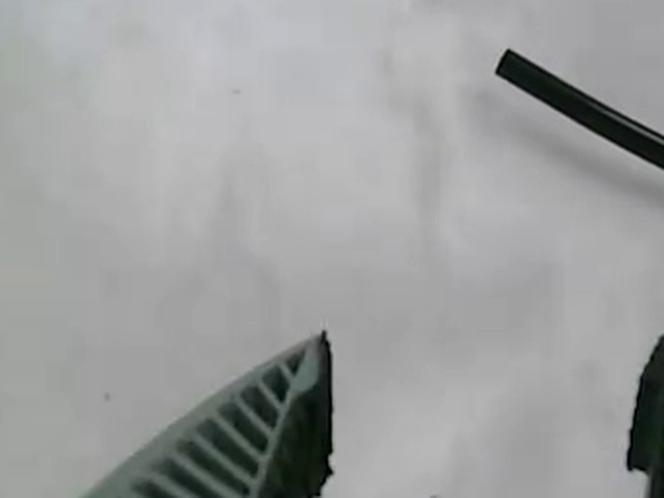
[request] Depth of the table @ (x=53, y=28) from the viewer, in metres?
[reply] It's 0.137 meters away.
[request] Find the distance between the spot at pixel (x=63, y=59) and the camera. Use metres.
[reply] Close to 0.138 meters.
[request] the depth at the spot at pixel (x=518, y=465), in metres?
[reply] 0.138 meters.
